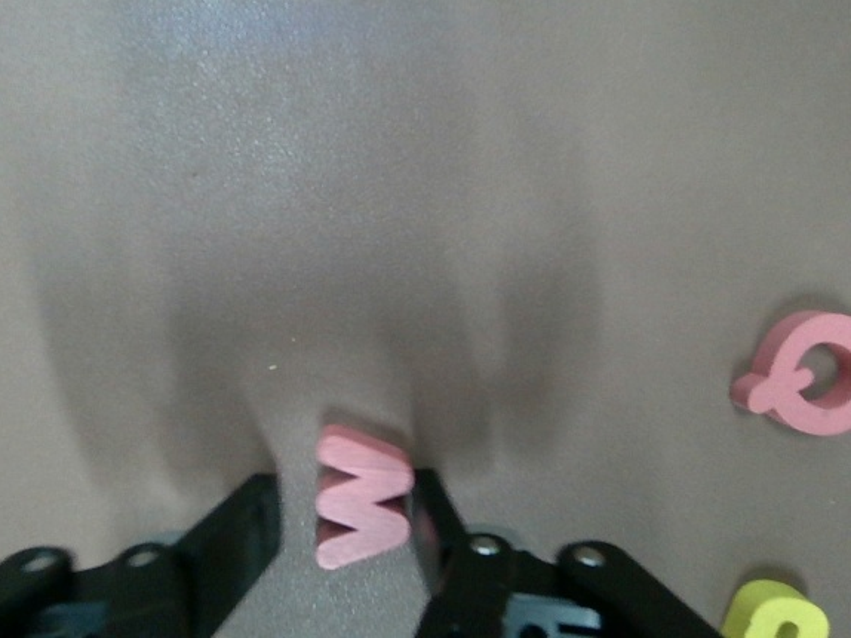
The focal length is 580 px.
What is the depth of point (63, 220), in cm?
13.9
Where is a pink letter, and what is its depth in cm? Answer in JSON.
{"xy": [361, 499], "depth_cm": 14.4}
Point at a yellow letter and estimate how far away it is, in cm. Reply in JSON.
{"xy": [776, 612], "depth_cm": 15.5}
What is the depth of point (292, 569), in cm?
15.3
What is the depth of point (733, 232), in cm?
15.1
